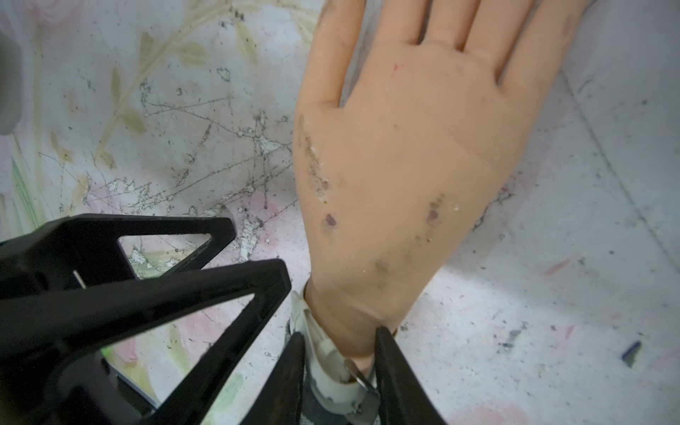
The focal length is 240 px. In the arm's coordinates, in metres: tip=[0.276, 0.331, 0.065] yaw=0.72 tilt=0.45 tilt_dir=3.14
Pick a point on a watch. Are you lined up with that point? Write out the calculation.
Watch: at (331, 382)
Where the gripper would land: (338, 344)
Error right in the picture ≈ 0.001 m
Error up in the picture ≈ -0.008 m
Picture right, in the arm's axes = (cos(yaw), sin(yaw)) = (cos(0.72), sin(0.72)) = (0.752, 0.659)
Picture up, in the arm's axes = (-sin(yaw), cos(yaw)) = (-0.659, 0.752)
Move = error right × picture right + error up × picture up = 0.001 × (0.752, 0.659) + (-0.008) × (-0.659, 0.752) = (0.006, -0.005) m
Goal = tip + move = (0.276, 0.331) + (0.006, -0.005) = (0.282, 0.326) m
Distance to move = √(0.006² + (-0.005)²) = 0.008 m
Lined up (within 0.02 m)? 0.008 < 0.02, so yes
